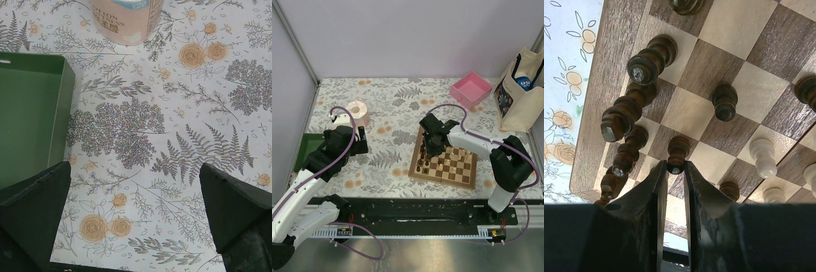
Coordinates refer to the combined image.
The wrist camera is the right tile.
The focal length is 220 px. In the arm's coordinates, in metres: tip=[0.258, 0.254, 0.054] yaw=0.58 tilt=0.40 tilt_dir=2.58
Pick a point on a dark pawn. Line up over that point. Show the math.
Dark pawn: at (678, 148)
Where the gripper would land: (674, 167)
Gap right in the image ≈ 0.001 m
Gap up in the image ≈ 0.007 m
Image right, in the arm's axes = (cos(yaw), sin(yaw)) = (cos(0.58), sin(0.58)) = (0.836, 0.548)
Image up, in the arm's axes = (-sin(yaw), cos(yaw)) = (-0.548, 0.836)
Move = gap right × image right + gap up × image up = 0.001 × (0.836, 0.548) + 0.007 × (-0.548, 0.836) = (-0.003, 0.006) m
Target = tip + move = (0.258, 0.254) + (-0.003, 0.006) = (0.255, 0.260) m
Distance to move = √((-0.003)² + 0.006²) = 0.007 m
Lined up already (within 0.02 m)? 0.007 < 0.02, so yes
